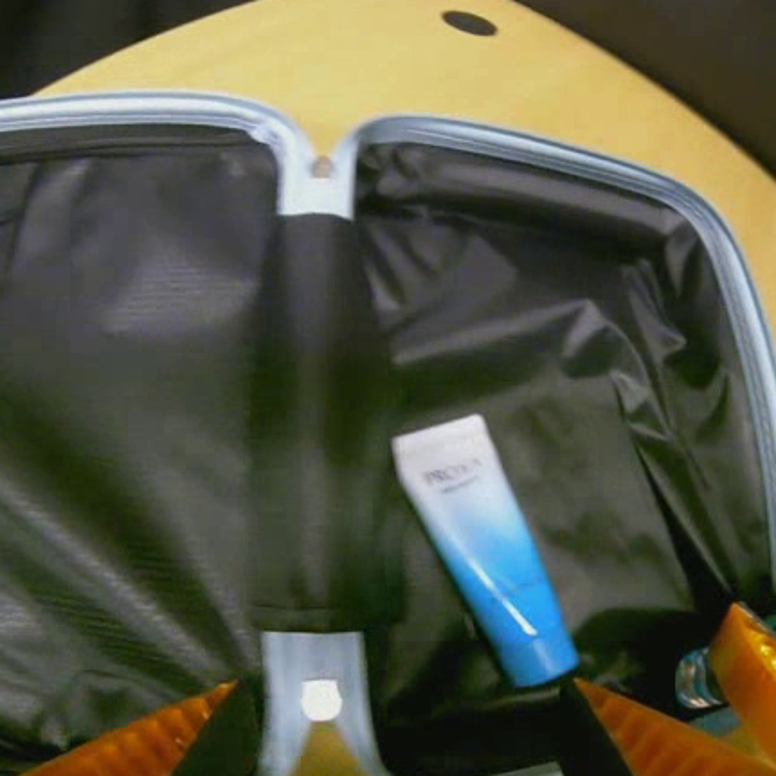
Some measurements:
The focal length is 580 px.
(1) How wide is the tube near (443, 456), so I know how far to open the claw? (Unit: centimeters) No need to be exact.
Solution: 4 centimeters.
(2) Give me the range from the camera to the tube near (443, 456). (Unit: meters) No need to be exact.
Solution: 0.24 meters.
